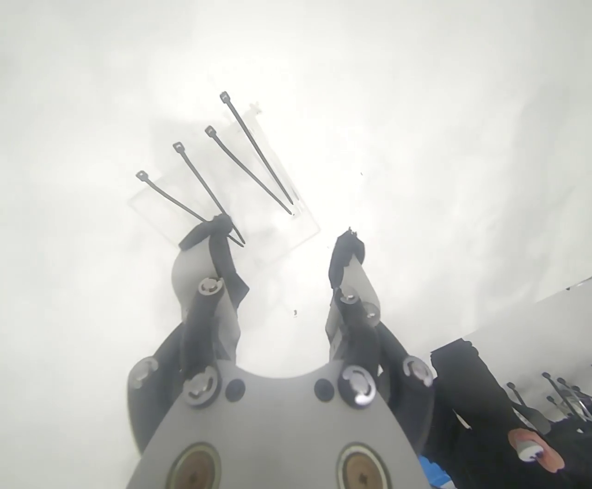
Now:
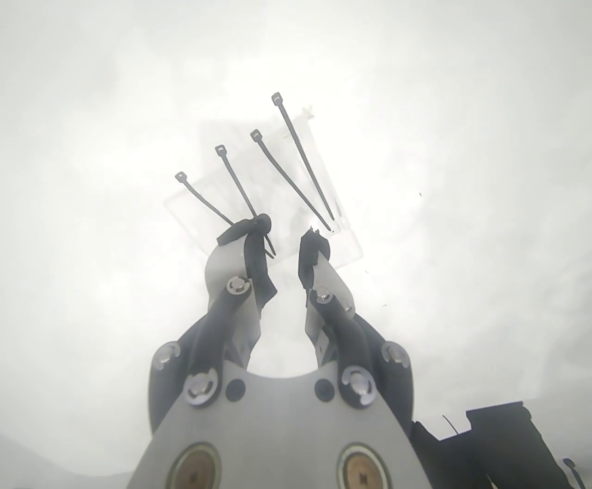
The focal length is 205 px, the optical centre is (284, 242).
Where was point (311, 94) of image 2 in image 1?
[256, 92]
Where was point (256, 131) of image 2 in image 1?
[210, 127]
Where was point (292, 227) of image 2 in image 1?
[258, 214]
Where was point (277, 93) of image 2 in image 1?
[224, 92]
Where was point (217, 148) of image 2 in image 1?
[175, 145]
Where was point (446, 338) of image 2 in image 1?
[400, 294]
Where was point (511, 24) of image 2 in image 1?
[408, 29]
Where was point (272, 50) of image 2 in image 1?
[214, 53]
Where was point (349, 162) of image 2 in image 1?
[298, 150]
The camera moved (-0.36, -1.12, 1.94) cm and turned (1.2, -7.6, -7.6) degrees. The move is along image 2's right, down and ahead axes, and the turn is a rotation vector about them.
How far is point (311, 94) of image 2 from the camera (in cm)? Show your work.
In image 1: (256, 92)
Lens distortion: small
With the camera's turn undone = (256, 92) rotated by (-1.2, 7.6, 7.6) degrees = (303, 98)
Disparity in x = 303 − 311 = -8 px, too small to triangulate
Depth by eye ≈ 13.8 cm
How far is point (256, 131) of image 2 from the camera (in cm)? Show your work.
In image 1: (210, 127)
Lens distortion: small
With the camera's turn undone = (210, 127) rotated by (-1.2, 7.6, 7.6) degrees = (255, 130)
Disparity in x = 255 − 256 = -1 px, too small to triangulate
Depth by eye ≈ 14.7 cm
